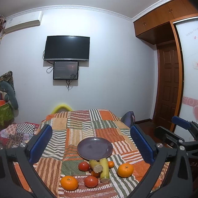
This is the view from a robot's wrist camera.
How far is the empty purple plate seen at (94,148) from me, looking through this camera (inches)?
I'd say 18.4 inches.
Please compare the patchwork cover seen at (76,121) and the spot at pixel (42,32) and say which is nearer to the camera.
The patchwork cover seen at (76,121) is closer to the camera.
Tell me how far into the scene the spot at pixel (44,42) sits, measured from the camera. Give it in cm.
Roughly 114.4 centimeters.
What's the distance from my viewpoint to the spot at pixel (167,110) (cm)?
I'd say 169.9 centimeters.
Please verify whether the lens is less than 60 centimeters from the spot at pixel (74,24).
no
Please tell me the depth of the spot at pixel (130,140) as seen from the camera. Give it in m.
Its depth is about 0.542 meters.
